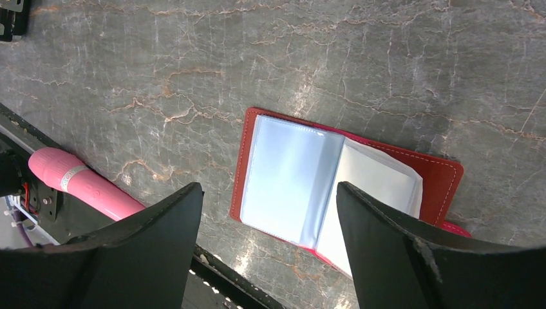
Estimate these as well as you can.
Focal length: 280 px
**Question:** Checking: how far is the card holder located at <438, 174> from my camera right now? Round it.
**Answer:** ~0.17 metres

